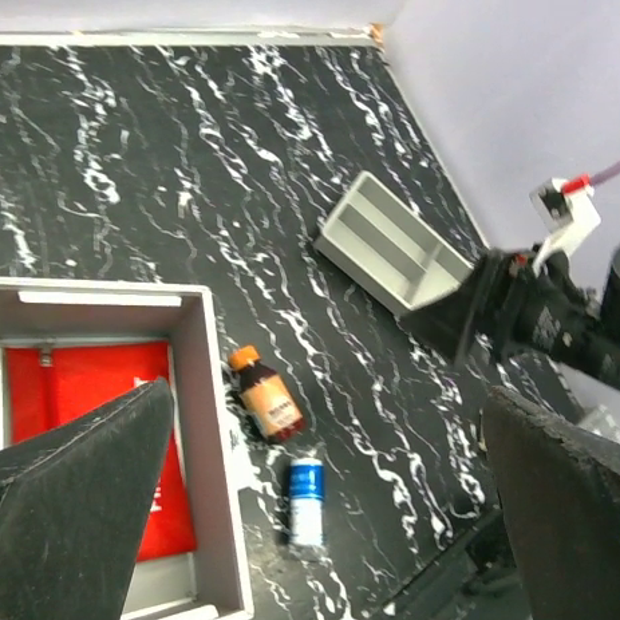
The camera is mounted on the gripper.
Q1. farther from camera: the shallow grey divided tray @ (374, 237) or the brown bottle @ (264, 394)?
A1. shallow grey divided tray

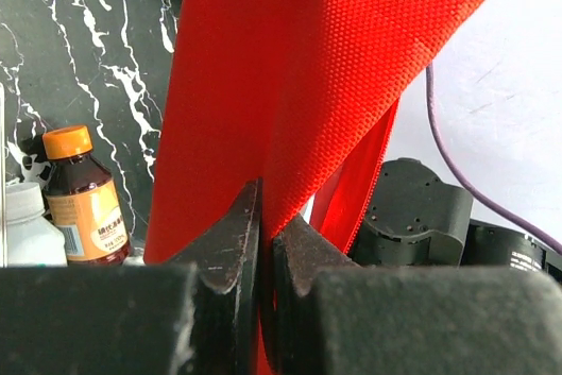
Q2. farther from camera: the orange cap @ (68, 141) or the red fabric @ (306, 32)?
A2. orange cap

